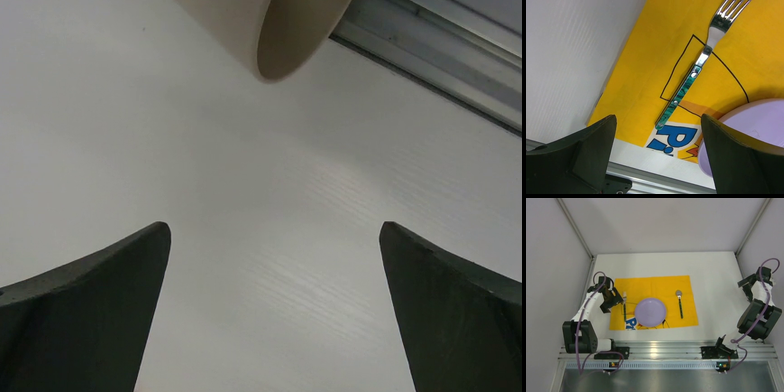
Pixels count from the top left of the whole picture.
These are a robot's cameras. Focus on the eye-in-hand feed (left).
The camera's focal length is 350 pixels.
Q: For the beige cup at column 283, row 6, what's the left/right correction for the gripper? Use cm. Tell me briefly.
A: Best guess: 0.4 cm right.
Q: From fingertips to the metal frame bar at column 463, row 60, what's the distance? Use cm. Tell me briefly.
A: Close to 14.3 cm.
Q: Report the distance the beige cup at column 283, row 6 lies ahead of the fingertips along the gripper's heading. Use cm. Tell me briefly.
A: 11.8 cm forward.
